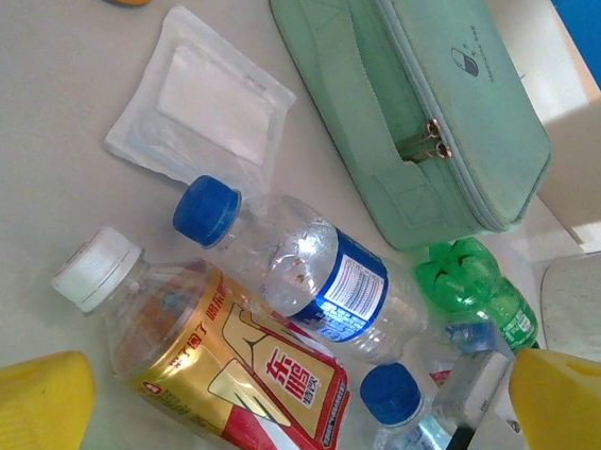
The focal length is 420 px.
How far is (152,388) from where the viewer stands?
150mm

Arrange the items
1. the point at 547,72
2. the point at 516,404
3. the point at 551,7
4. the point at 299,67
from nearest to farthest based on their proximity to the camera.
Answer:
the point at 516,404
the point at 299,67
the point at 551,7
the point at 547,72

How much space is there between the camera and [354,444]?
0.26 m

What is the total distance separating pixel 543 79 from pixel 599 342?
1.064ft

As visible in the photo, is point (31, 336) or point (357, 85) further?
point (357, 85)

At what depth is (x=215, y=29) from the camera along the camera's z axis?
270 mm

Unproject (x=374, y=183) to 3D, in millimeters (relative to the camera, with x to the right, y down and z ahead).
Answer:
(56, -32, 316)

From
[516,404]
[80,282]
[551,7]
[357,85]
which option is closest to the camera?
[516,404]

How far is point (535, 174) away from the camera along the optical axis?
1.212 feet

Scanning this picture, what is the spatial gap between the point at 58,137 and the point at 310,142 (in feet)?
0.56

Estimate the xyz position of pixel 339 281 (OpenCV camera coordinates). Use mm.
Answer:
(19, 28, 208)

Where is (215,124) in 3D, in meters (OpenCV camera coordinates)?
(-0.051, -0.060, 0.246)

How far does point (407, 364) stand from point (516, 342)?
102 millimetres

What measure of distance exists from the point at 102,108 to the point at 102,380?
12.8 centimetres

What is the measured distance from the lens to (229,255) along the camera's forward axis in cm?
19.6

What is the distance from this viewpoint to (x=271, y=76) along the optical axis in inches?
11.34

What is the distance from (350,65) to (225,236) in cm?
15.8

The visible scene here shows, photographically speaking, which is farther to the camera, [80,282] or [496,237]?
[496,237]

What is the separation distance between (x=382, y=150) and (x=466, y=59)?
0.426ft

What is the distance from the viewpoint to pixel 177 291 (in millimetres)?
156

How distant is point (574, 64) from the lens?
1.648ft

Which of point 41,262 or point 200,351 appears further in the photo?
point 41,262

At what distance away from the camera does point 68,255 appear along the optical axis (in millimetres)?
178
